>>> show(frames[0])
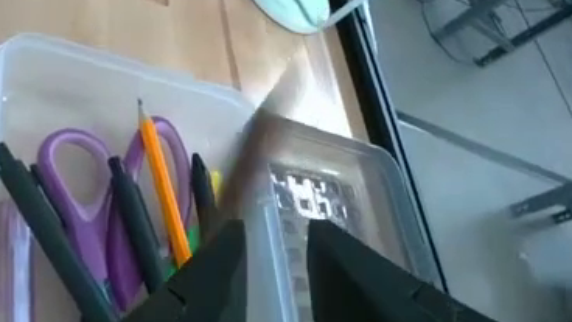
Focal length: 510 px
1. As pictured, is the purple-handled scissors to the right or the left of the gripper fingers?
left
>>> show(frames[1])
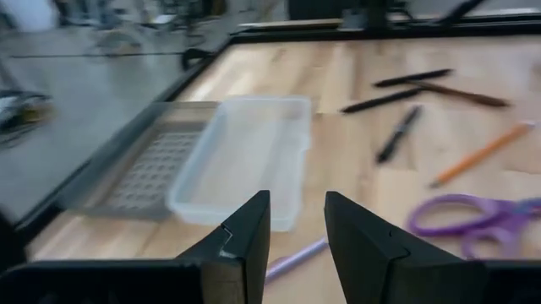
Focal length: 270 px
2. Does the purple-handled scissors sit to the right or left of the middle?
right
